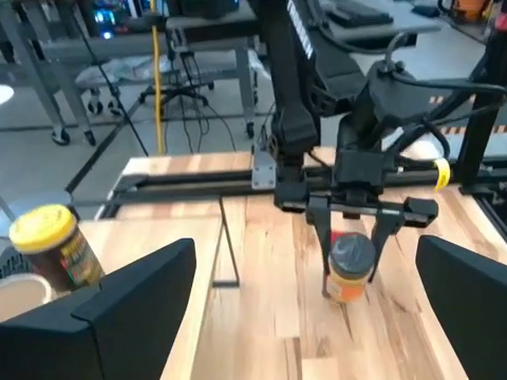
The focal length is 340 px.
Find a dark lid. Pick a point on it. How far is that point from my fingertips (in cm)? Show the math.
Where the fingertips would meet: pixel (311, 253), depth ≈ 11.0 cm
Dark lid: pixel (353, 252), depth ≈ 34.3 cm
Ahead = object depth − fingertip depth = 34.3 − 11.0 = 23.3 cm
Right of the fingertips ≈ 6.4 cm
Down from the fingertips ≈ 4.1 cm
Straight-line distance = √(ahead² + right² + down²) = √(23.3² + 6.4² + 4.1²) = 24.5 cm
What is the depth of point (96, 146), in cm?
244.0
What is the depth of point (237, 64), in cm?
217.9
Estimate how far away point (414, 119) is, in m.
0.359
